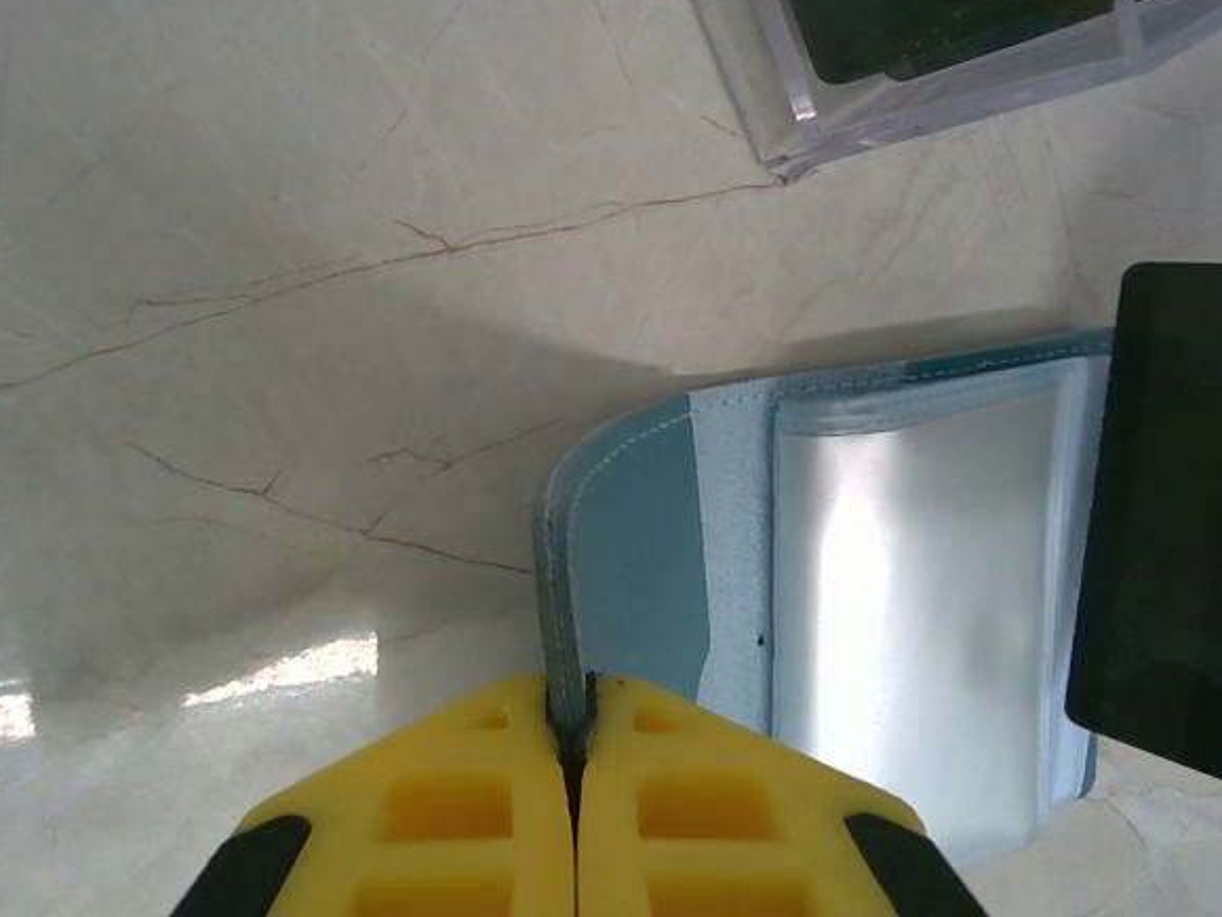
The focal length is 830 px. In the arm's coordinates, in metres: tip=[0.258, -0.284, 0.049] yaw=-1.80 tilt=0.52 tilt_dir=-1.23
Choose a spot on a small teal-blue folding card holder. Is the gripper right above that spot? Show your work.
Small teal-blue folding card holder: pixel (635, 540)
Spot straight below the gripper: (477, 618)
Gap right in the picture ≈ 0.022 m
Gap up in the picture ≈ 0.010 m
Picture right, in the arm's axes = (cos(yaw), sin(yaw)) = (cos(-1.80), sin(-1.80)) = (-0.227, -0.974)
Picture up, in the arm's axes = (-sin(yaw), cos(yaw)) = (0.974, -0.227)
Move = gap right · picture right + gap up · picture up = 0.022 · (-0.227, -0.974) + 0.010 · (0.974, -0.227) = (0.005, -0.024) m
Goal = tip + move = (0.258, -0.284) + (0.005, -0.024) = (0.263, -0.308) m
Length of the move = √(0.005² + (-0.024)²) = 0.025 m
Lined up (within 0.02 m)? 0.025 ≥ 0.02, so no
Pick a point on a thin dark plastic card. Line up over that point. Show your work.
Thin dark plastic card: pixel (1183, 517)
Spot straight below the gripper: (477, 618)
Gap right in the picture ≈ 0.111 m
Gap up in the picture ≈ 0.009 m
Picture right, in the arm's axes = (cos(yaw), sin(yaw)) = (cos(-1.80), sin(-1.80)) = (-0.227, -0.974)
Picture up, in the arm's axes = (-sin(yaw), cos(yaw)) = (0.974, -0.227)
Move = gap right · picture right + gap up · picture up = 0.111 · (-0.227, -0.974) + 0.009 · (0.974, -0.227) = (-0.016, -0.110) m
Goal = tip + move = (0.258, -0.284) + (-0.016, -0.110) = (0.242, -0.394) m
Length of the move = √((-0.016)² + (-0.110)²) = 0.111 m
Lined up to begin with (within 0.02 m)? 0.111 ≥ 0.02, so no
